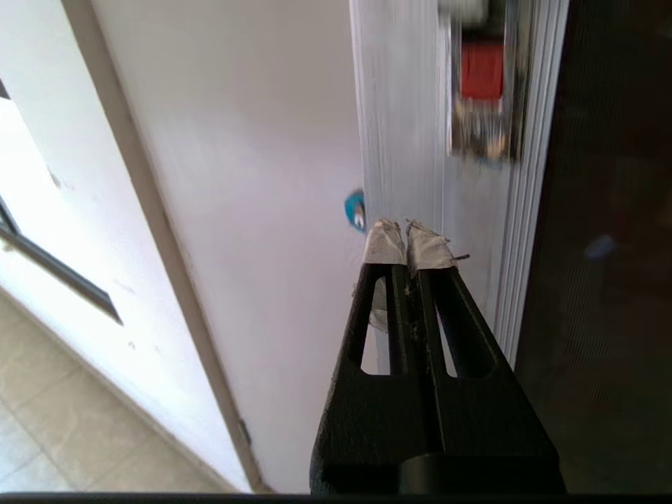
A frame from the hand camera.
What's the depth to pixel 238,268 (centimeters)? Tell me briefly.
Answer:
Pixel 238,268 sits about 73.0 centimeters away.
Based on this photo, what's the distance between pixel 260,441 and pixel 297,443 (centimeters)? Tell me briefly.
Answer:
~21.5 centimeters
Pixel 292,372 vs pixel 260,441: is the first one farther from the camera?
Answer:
No
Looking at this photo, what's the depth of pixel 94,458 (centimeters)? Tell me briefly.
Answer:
That's 172.4 centimeters.
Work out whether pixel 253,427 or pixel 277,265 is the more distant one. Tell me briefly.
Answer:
That would be pixel 253,427.
